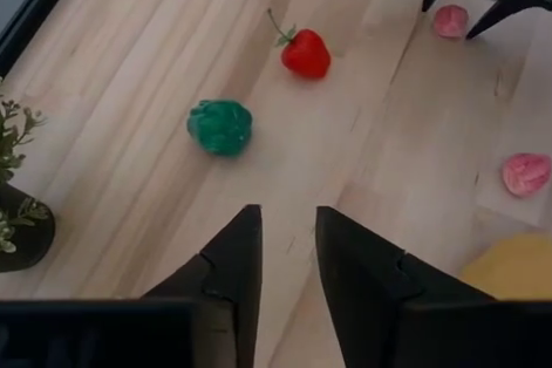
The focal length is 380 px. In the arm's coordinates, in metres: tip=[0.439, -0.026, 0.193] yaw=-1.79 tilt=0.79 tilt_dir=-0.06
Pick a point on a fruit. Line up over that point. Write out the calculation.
Fruit: pixel (527, 168)
Going straight down, the gripper lands at: (308, 291)
Error right in the picture: about 0.160 m
Error up in the picture: about 0.077 m
Picture right, in the arm's axes = (cos(yaw), sin(yaw)) = (cos(-1.79), sin(-1.79)) = (-0.217, -0.976)
Picture up, in the arm's axes = (-sin(yaw), cos(yaw)) = (0.976, -0.217)
Move = error right * picture right + error up * picture up = 0.160 * (-0.217, -0.976) + 0.077 * (0.976, -0.217) = (0.040, -0.173) m
Target = tip + move = (0.439, -0.026) + (0.040, -0.173) = (0.479, -0.199) m
Length of the move = sqrt(0.040^2 + (-0.173)^2) = 0.178 m
Lined up before the move (within 0.02 m)? 0.178 >= 0.02, so no
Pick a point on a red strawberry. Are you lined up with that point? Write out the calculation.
Red strawberry: pixel (306, 59)
Going straight down, the gripper lands at: (308, 291)
Error right in the picture: about 0.011 m
Error up in the picture: about 0.184 m
Picture right, in the arm's axes = (cos(yaw), sin(yaw)) = (cos(-1.79), sin(-1.79)) = (-0.217, -0.976)
Picture up, in the arm's axes = (-sin(yaw), cos(yaw)) = (0.976, -0.217)
Move = error right * picture right + error up * picture up = 0.011 * (-0.217, -0.976) + 0.184 * (0.976, -0.217) = (0.177, -0.051) m
Target = tip + move = (0.439, -0.026) + (0.177, -0.051) = (0.616, -0.077) m
Length of the move = sqrt(0.177^2 + (-0.051)^2) = 0.184 m
Lined up (within 0.02 m)? 0.184 >= 0.02, so no
